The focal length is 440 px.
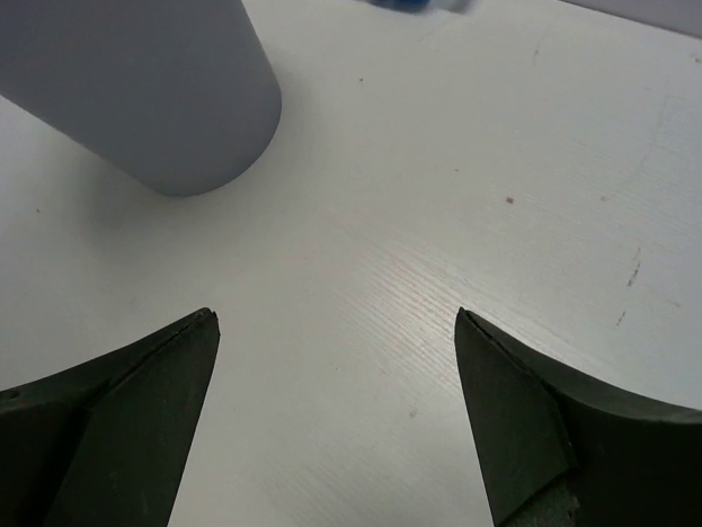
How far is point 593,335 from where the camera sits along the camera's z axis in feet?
1.064

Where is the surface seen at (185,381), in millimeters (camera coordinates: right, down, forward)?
(-46, 32, 121)

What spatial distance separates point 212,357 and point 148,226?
381 millimetres

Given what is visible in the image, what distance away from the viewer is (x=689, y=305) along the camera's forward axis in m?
0.315

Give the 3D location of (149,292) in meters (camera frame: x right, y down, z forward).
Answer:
(-0.203, 0.029, 0.444)

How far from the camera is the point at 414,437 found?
1.087 feet

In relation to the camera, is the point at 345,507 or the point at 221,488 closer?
the point at 345,507

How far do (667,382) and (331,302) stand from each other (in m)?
0.258

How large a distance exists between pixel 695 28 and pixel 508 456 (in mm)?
463

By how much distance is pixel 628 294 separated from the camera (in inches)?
12.90

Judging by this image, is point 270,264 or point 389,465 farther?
point 270,264

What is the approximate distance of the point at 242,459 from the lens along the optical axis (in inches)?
14.14

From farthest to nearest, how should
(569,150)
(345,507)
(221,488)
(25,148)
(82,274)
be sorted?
(25,148) → (82,274) → (569,150) → (221,488) → (345,507)

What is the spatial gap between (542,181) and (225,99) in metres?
0.294

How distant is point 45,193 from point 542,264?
0.564 meters

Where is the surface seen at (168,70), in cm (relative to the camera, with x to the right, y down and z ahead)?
(-14.2, -15.0, 34.4)

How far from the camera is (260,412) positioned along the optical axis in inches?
14.55

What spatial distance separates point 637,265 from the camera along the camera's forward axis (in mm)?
333

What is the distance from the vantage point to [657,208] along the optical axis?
1.130 ft

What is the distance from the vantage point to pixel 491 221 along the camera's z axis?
0.377m

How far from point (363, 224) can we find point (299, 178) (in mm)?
89

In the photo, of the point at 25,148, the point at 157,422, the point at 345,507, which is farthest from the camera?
the point at 25,148
